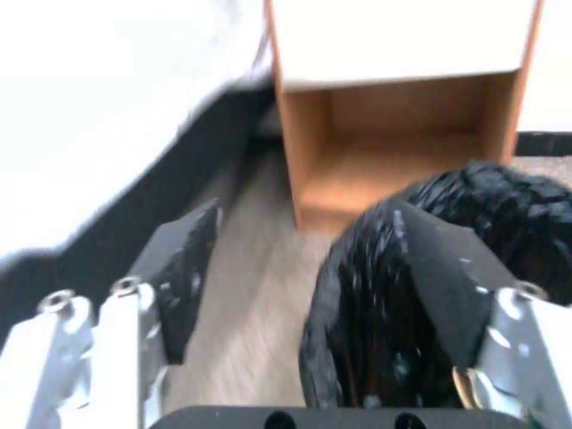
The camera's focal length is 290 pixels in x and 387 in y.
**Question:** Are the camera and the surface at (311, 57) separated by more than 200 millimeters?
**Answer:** yes

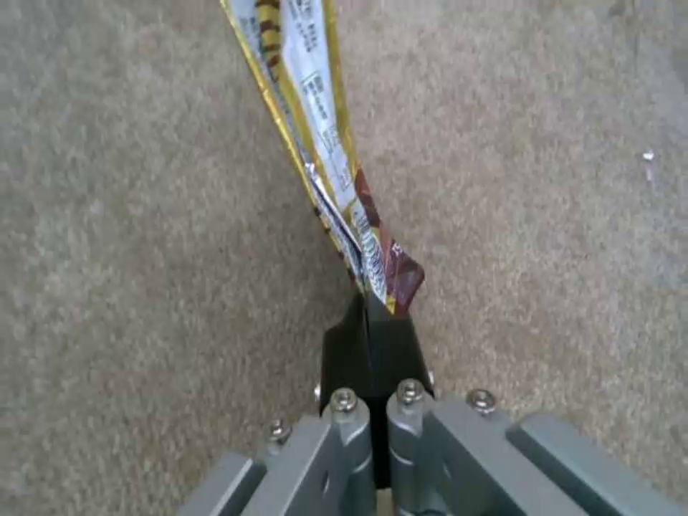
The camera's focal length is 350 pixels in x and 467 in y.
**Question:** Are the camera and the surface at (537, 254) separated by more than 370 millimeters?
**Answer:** no

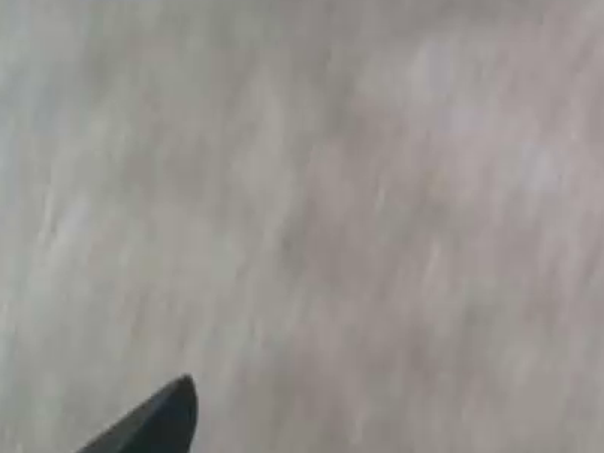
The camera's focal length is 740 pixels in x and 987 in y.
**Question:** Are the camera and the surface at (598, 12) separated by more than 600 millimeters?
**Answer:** no

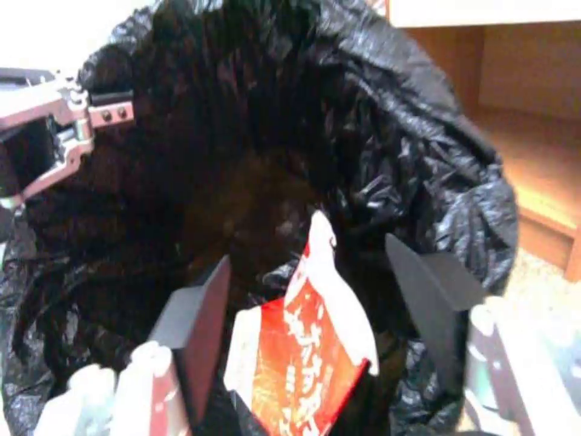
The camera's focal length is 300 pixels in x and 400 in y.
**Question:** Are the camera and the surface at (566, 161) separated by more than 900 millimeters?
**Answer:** no

